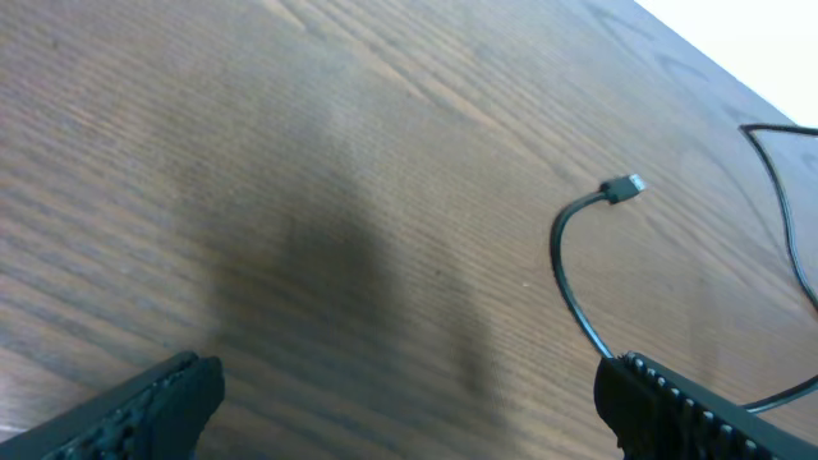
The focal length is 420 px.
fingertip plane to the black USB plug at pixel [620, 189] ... 18.3 cm
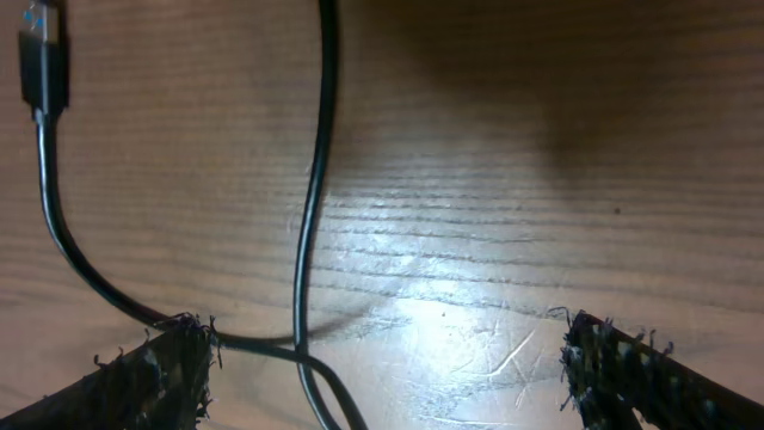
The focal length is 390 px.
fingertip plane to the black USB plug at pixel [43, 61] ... 8.5 cm
